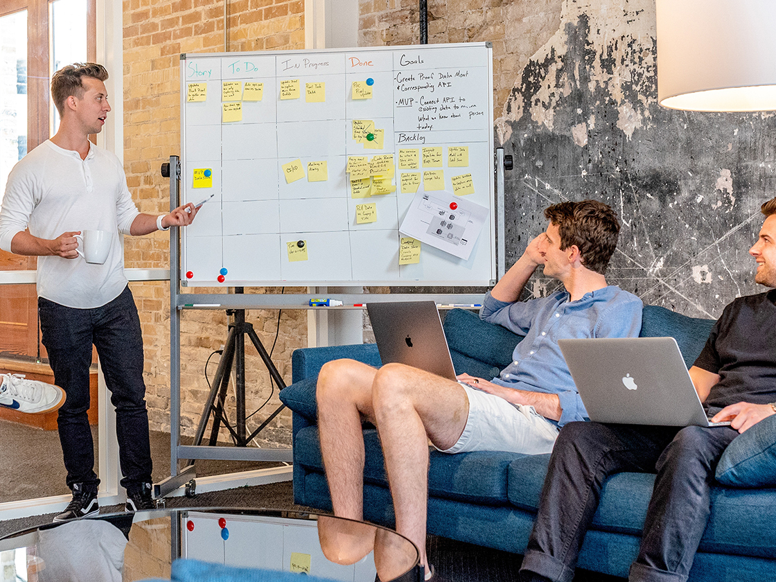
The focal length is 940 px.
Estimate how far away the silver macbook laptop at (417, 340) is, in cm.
272.7
